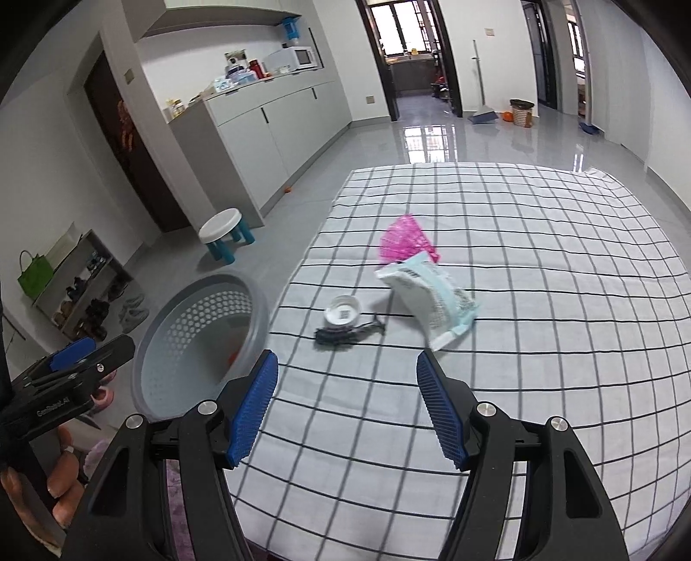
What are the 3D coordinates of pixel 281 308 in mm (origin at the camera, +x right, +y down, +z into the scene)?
(-83, 18, 334)

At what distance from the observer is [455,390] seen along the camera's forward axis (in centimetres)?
8.5

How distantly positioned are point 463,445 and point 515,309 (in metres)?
0.234

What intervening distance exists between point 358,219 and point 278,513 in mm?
416

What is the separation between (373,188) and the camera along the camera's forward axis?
489 mm

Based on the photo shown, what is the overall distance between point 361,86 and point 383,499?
10.705ft

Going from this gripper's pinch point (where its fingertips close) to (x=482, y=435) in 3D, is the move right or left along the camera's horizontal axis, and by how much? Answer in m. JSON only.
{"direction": "right", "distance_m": 0.040}

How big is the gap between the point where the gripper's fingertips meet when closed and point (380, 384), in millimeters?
121

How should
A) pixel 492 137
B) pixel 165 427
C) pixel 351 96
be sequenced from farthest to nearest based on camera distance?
pixel 351 96, pixel 492 137, pixel 165 427

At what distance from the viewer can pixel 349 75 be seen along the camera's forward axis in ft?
7.181

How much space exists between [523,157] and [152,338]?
2192mm

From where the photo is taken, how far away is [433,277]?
0.257 m

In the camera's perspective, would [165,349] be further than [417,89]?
No

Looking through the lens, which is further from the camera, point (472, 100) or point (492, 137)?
point (472, 100)

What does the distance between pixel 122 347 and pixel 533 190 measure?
0.594 meters

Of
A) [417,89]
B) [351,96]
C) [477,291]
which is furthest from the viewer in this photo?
[417,89]

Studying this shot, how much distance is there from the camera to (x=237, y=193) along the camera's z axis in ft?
4.375

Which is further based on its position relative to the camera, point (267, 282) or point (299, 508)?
point (267, 282)

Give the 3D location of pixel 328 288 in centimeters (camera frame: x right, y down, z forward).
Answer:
(-2.3, -0.7, 33.8)

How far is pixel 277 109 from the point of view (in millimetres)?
1419

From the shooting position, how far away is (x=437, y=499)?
152mm

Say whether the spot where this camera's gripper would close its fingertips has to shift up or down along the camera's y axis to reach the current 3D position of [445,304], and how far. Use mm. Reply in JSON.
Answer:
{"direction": "up", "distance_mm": 27}

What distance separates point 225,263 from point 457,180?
1234 mm

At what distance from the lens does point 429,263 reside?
276 mm

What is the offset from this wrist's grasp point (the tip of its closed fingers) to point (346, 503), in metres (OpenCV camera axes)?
(-0.002, 0.134, 0.038)

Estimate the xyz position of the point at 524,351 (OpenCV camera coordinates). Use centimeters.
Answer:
(17.2, 5.6, 21.1)

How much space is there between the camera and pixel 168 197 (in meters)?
1.759
